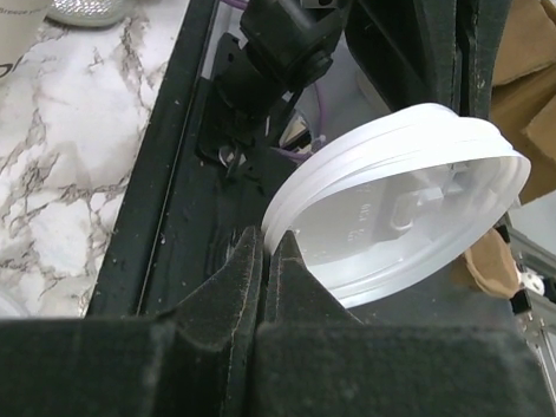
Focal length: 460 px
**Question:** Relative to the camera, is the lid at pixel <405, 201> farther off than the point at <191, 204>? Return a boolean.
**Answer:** False

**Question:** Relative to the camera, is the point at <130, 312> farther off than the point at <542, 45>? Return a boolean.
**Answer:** False

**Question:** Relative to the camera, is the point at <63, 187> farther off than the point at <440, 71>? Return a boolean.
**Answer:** True

